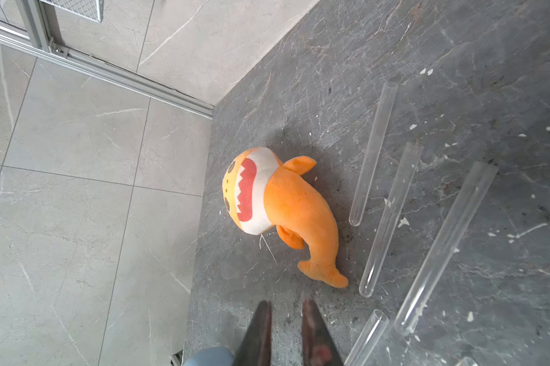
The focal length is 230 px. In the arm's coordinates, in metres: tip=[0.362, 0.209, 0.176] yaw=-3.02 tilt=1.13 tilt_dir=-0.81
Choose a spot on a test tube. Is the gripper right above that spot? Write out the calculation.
Test tube: pixel (482, 172)
Going straight down, the gripper lands at: (444, 291)
Offset right in the image: about 0.045 m
Offset up in the image: about 0.081 m
Image right, in the arm's axes = (cos(yaw), sin(yaw)) = (cos(-3.02), sin(-3.02)) = (-0.993, -0.121)
Image up, in the arm's axes = (-sin(yaw), cos(yaw)) = (0.121, -0.993)
Move = offset right * image right + offset up * image up = 0.045 * (-0.993, -0.121) + 0.081 * (0.121, -0.993) = (-0.035, -0.086) m
Goal = tip + move = (0.362, 0.209) + (-0.035, -0.086) = (0.327, 0.123) m
Length of the move = sqrt((-0.035)^2 + (-0.086)^2) = 0.093 m
Lined up (within 0.02 m)? 0.093 >= 0.02, so no
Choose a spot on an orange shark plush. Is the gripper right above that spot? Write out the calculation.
Orange shark plush: pixel (269, 197)
Going straight down, the gripper lands at: (444, 291)
Offset right in the image: about -0.150 m
Offset up in the image: about 0.093 m
Image right, in the arm's axes = (cos(yaw), sin(yaw)) = (cos(-3.02), sin(-3.02)) = (-0.993, -0.121)
Image up, in the arm's axes = (-sin(yaw), cos(yaw)) = (0.121, -0.993)
Move = offset right * image right + offset up * image up = -0.150 * (-0.993, -0.121) + 0.093 * (0.121, -0.993) = (0.160, -0.074) m
Goal = tip + move = (0.362, 0.209) + (0.160, -0.074) = (0.522, 0.135) m
Length of the move = sqrt(0.160^2 + (-0.074)^2) = 0.176 m
Lined up (within 0.02 m)? 0.176 >= 0.02, so no
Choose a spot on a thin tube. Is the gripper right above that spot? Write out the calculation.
Thin tube: pixel (387, 97)
Going straight down, the gripper lands at: (444, 291)
Offset right in the image: about -0.016 m
Offset up in the image: about 0.182 m
Image right, in the arm's axes = (cos(yaw), sin(yaw)) = (cos(-3.02), sin(-3.02)) = (-0.993, -0.121)
Image up, in the arm's axes = (-sin(yaw), cos(yaw)) = (0.121, -0.993)
Move = offset right * image right + offset up * image up = -0.016 * (-0.993, -0.121) + 0.182 * (0.121, -0.993) = (0.038, -0.179) m
Goal = tip + move = (0.362, 0.209) + (0.038, -0.179) = (0.400, 0.030) m
Length of the move = sqrt(0.038^2 + (-0.179)^2) = 0.183 m
Lined up (within 0.02 m)? 0.183 >= 0.02, so no
